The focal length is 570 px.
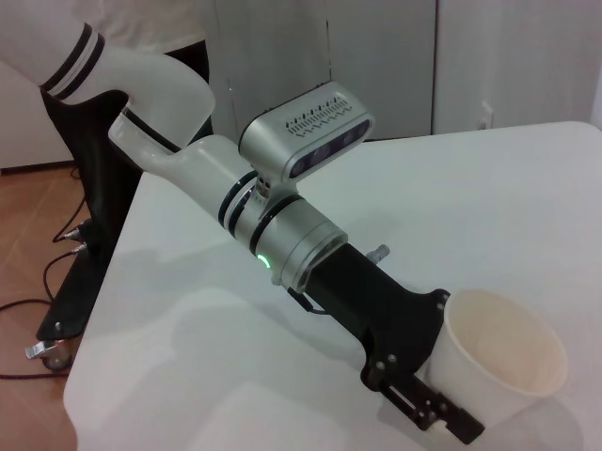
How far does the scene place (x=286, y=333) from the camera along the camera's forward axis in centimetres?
48.3

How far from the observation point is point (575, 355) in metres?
0.45

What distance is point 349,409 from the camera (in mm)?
417

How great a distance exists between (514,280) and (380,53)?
4.940 ft

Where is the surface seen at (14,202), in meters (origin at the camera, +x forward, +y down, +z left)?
(2.158, -0.092, 1.098)

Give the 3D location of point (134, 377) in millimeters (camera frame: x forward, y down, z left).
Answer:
(453, 119, 137)

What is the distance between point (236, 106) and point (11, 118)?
0.93 metres

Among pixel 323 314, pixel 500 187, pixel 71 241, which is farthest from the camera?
pixel 71 241

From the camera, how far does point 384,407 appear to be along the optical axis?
41.7 cm

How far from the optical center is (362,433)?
399 mm

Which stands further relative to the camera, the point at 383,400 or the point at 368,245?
the point at 368,245

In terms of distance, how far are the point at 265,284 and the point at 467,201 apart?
25.5 centimetres

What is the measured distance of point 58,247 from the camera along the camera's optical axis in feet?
6.23

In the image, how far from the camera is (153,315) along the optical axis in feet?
1.68

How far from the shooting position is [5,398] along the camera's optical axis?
138.5 centimetres

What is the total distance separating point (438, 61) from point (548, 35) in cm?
81.5

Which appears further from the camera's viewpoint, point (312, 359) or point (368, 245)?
point (368, 245)

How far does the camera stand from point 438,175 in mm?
691

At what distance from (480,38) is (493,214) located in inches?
39.08

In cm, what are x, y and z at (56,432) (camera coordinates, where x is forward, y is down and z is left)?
(129.3, 46.3, 56.3)

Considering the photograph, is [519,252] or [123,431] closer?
[123,431]

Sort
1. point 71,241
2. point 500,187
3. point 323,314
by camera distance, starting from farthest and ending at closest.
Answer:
point 71,241, point 500,187, point 323,314

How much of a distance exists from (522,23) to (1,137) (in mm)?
1961
